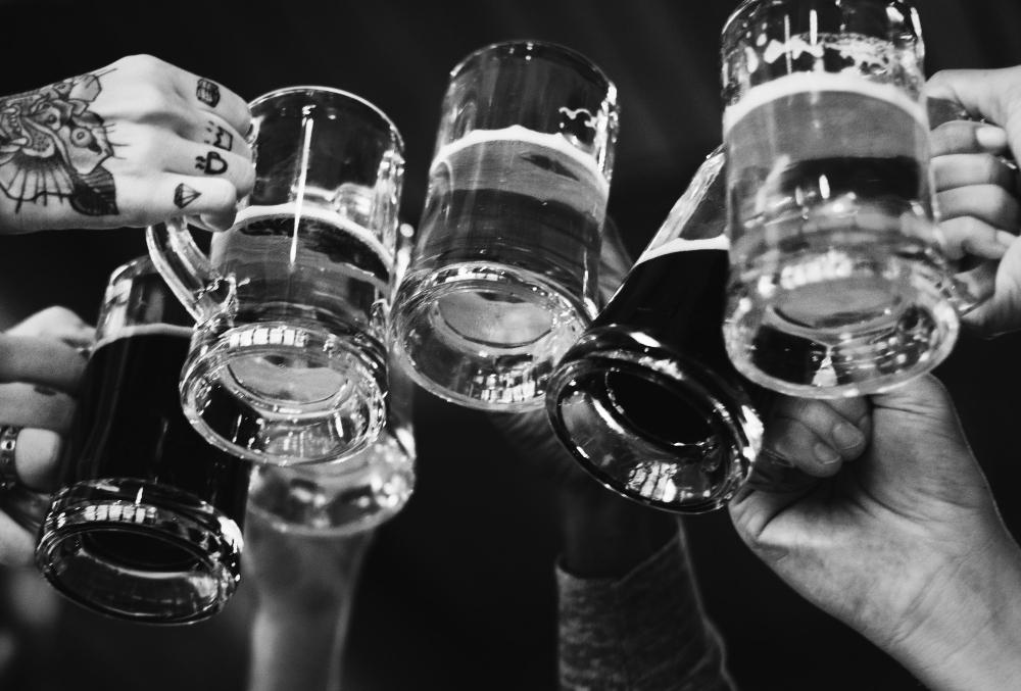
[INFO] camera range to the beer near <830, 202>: 53.2 cm
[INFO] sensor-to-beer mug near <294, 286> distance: 62.8 cm
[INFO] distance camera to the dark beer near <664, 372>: 57.5 cm
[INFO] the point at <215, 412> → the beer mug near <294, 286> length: 7.6 cm
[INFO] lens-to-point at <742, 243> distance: 54.8 cm
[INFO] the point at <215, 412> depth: 67.0 cm
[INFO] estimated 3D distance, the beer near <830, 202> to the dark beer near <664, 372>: 8.7 cm
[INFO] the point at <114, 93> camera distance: 67.5 cm
